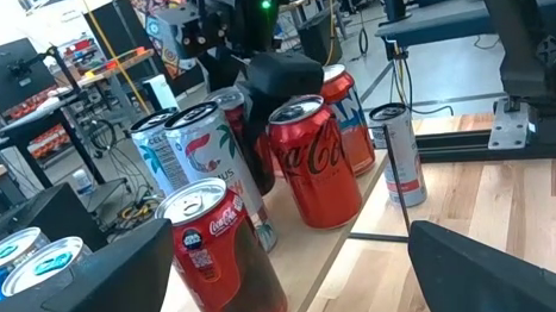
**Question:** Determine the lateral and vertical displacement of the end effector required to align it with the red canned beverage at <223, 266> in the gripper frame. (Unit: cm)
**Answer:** You'd go 3.3cm to the left and 9.3cm down.

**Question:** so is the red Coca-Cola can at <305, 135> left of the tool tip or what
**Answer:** Nope

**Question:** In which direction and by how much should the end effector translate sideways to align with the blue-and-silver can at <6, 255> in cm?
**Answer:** Best guess: 19.2cm to the left.

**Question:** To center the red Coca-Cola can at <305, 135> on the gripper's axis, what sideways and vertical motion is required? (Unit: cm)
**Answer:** Move 3.2cm to the right and 3.5cm down.

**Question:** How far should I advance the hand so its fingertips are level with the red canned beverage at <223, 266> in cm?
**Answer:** About 12.3cm along the axis.

